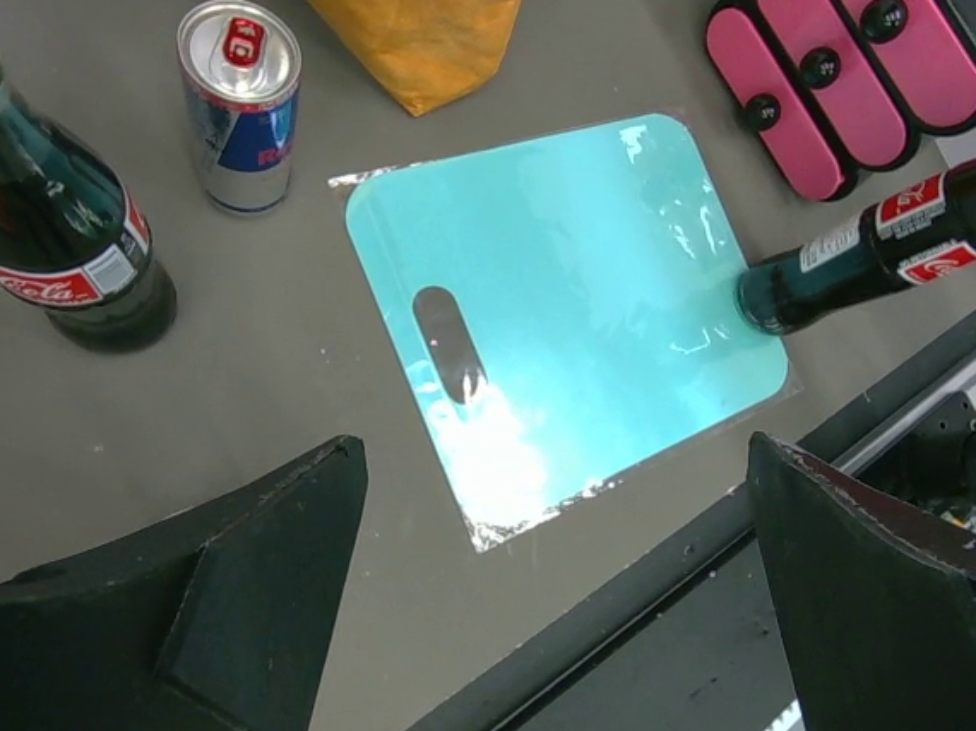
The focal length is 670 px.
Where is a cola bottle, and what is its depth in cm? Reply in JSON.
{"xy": [930, 230], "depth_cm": 41.7}
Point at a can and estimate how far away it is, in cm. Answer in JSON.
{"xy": [238, 53], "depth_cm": 30.0}
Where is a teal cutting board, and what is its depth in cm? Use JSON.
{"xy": [550, 273], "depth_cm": 49.0}
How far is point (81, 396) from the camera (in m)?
0.363
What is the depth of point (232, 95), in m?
0.298
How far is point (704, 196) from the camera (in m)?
0.561
